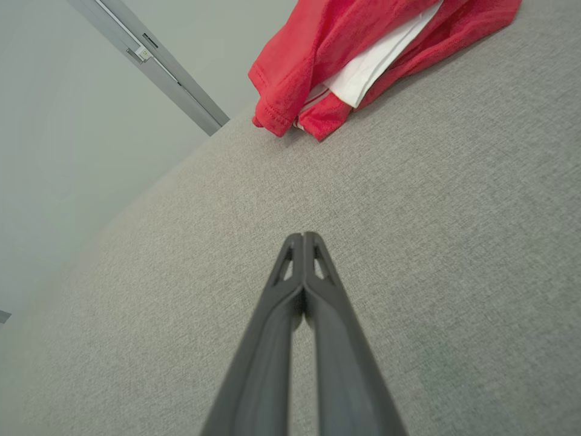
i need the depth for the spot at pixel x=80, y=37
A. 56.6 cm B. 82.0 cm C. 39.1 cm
A.
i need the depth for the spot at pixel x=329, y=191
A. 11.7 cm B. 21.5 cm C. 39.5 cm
B.
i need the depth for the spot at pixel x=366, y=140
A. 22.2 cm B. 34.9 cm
A.
